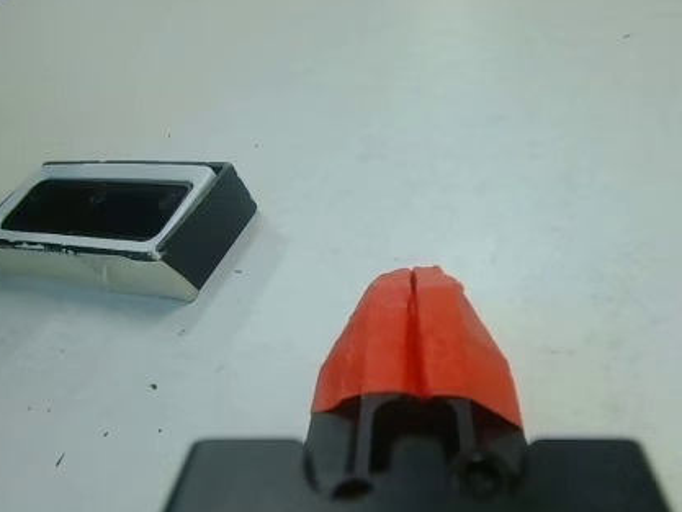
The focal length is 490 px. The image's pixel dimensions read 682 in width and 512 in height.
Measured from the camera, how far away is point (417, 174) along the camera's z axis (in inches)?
7.49

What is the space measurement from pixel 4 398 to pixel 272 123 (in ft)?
0.524

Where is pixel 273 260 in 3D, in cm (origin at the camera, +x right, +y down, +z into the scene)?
(-2.3, 0.2, 17.8)

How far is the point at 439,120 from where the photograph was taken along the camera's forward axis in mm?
213

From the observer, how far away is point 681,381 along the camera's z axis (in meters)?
0.099

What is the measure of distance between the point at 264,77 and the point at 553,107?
167 mm

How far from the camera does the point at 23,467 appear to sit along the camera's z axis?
14.5 centimetres

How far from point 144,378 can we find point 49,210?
9.2 centimetres

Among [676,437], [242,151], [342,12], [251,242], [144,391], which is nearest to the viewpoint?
[676,437]

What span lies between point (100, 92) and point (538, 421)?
351 mm

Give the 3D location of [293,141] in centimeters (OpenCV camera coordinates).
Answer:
(-2.1, -5.1, 23.7)

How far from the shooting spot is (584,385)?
106 mm

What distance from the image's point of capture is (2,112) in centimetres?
39.2

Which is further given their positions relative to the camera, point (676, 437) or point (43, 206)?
point (43, 206)

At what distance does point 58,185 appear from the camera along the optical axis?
8.66 inches

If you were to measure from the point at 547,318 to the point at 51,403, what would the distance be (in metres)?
0.153

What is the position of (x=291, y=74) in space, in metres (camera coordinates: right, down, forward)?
(-0.025, -0.098, 0.290)

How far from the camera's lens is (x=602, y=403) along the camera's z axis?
101 millimetres

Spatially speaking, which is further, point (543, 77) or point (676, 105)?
point (543, 77)

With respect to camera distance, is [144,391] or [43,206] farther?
[43,206]

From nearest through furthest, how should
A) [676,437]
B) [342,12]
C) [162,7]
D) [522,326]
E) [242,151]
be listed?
[676,437]
[522,326]
[242,151]
[342,12]
[162,7]

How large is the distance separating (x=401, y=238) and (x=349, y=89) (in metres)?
0.120

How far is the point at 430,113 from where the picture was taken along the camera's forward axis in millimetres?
218
